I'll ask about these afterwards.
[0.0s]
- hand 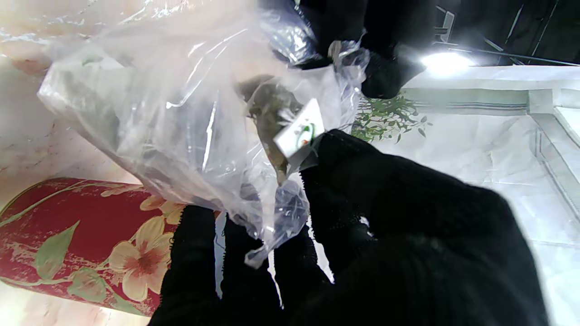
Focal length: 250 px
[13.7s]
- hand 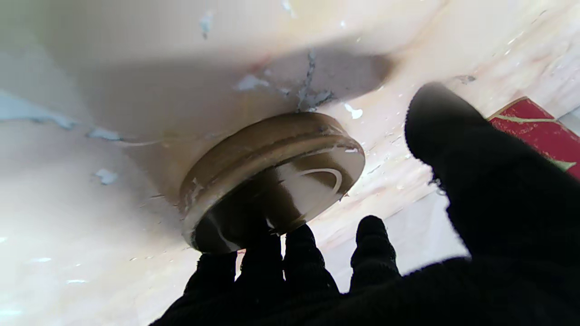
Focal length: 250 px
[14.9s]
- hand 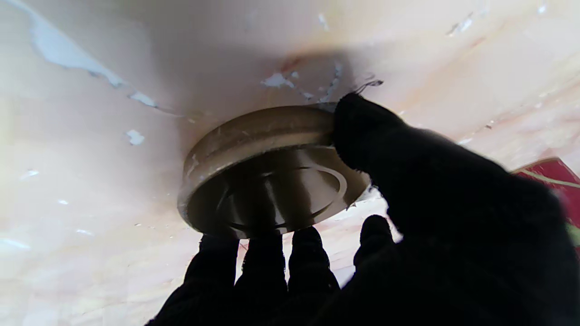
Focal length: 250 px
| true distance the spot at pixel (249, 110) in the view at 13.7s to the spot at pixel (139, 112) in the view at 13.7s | 3 cm |
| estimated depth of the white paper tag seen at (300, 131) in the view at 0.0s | 10 cm |
